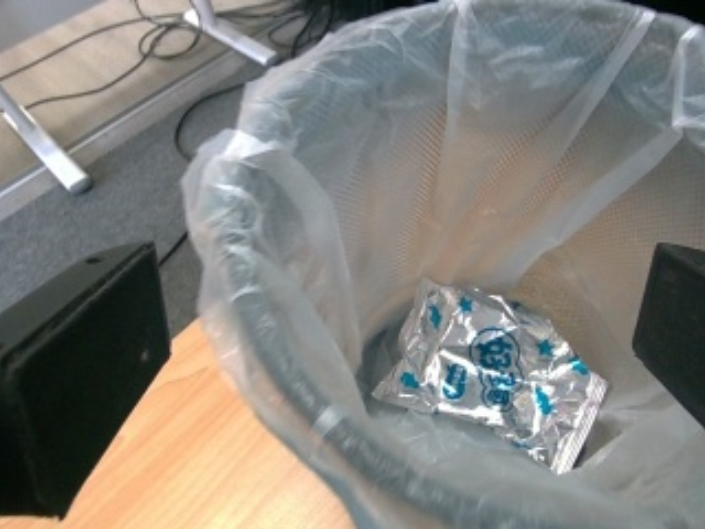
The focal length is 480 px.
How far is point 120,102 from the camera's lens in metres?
1.641

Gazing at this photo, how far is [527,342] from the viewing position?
340 mm

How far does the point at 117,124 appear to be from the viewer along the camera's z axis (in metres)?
1.582

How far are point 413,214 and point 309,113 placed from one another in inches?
4.71

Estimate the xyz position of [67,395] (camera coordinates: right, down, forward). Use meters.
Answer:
(-0.040, 0.018, 0.068)

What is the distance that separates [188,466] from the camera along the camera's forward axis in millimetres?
389

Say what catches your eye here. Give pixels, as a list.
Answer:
- shiny silver snack packet [494, 373]

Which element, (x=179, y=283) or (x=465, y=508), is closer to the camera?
(x=465, y=508)

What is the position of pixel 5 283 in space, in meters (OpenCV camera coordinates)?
(-0.916, 0.050, 1.289)

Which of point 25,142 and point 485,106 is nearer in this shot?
point 485,106

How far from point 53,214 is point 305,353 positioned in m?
1.521

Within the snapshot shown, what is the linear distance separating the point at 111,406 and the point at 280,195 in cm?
12.5

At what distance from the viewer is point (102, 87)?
5.558 feet

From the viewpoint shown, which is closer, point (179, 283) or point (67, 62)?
point (179, 283)

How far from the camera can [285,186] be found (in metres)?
0.195

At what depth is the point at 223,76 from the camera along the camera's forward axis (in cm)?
166.5

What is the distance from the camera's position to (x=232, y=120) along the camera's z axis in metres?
1.542

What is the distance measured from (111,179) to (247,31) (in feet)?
2.535
